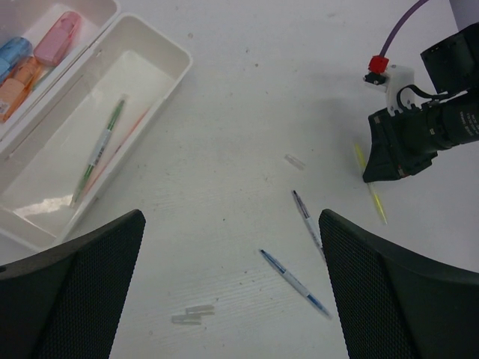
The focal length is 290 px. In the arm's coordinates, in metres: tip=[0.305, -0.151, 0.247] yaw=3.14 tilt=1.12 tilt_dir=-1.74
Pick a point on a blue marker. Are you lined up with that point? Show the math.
Blue marker: at (15, 52)
Spot straight below the gripper: (173, 245)
Gap right in the image ~ -0.194 m
Gap up in the image ~ 0.212 m
Image right, in the arm's axes = (cos(yaw), sin(yaw)) = (cos(3.14), sin(3.14)) = (-1.000, 0.002)
Image up, in the arm's axes = (-sin(yaw), cos(yaw)) = (-0.002, -1.000)
Move = gap right * image right + gap up * image up = -0.194 * (-1.000, 0.002) + 0.212 * (-0.002, -1.000) = (0.194, -0.212) m
Target = tip + move = (0.305, -0.151) + (0.194, -0.212) = (0.499, -0.363) m
Distance to move = sqrt(0.194**2 + (-0.212)**2) = 0.287 m
Lined up (within 0.02 m)? 0.287 >= 0.02, so no
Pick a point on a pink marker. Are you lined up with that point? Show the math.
Pink marker: at (58, 38)
Spot straight below the gripper: (173, 245)
Gap right in the image ~ -0.156 m
Gap up in the image ~ 0.243 m
Image right, in the arm's axes = (cos(yaw), sin(yaw)) = (cos(3.14), sin(3.14)) = (-1.000, 0.002)
Image up, in the arm's axes = (-sin(yaw), cos(yaw)) = (-0.002, -1.000)
Move = gap right * image right + gap up * image up = -0.156 * (-1.000, 0.002) + 0.243 * (-0.002, -1.000) = (0.156, -0.243) m
Target = tip + move = (0.305, -0.151) + (0.156, -0.243) = (0.461, -0.394) m
Distance to move = sqrt(0.156**2 + (-0.243)**2) = 0.289 m
Lined up (within 0.02 m)? 0.289 >= 0.02, so no
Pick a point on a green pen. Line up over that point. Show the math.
Green pen: at (101, 146)
Spot straight below the gripper: (173, 245)
Gap right in the image ~ -0.095 m
Gap up in the image ~ 0.117 m
Image right, in the arm's axes = (cos(yaw), sin(yaw)) = (cos(3.14), sin(3.14)) = (-1.000, 0.002)
Image up, in the arm's axes = (-sin(yaw), cos(yaw)) = (-0.002, -1.000)
Move = gap right * image right + gap up * image up = -0.095 * (-1.000, 0.002) + 0.117 * (-0.002, -1.000) = (0.095, -0.117) m
Target = tip + move = (0.305, -0.151) + (0.095, -0.117) = (0.400, -0.268) m
Distance to move = sqrt(0.095**2 + (-0.117)**2) = 0.151 m
Lined up already (within 0.02 m)? 0.151 >= 0.02, so no
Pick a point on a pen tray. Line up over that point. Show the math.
Pen tray: at (176, 55)
Spot straight below the gripper: (173, 245)
Gap right in the image ~ -0.017 m
Gap up in the image ~ 0.233 m
Image right, in the arm's axes = (cos(yaw), sin(yaw)) = (cos(3.14), sin(3.14)) = (-1.000, 0.002)
Image up, in the arm's axes = (-sin(yaw), cos(yaw)) = (-0.002, -1.000)
Move = gap right * image right + gap up * image up = -0.017 * (-1.000, 0.002) + 0.233 * (-0.002, -1.000) = (0.017, -0.233) m
Target = tip + move = (0.305, -0.151) + (0.017, -0.233) = (0.322, -0.384) m
Distance to move = sqrt(0.017**2 + (-0.233)**2) = 0.234 m
Lined up already (within 0.02 m)? 0.234 >= 0.02, so no
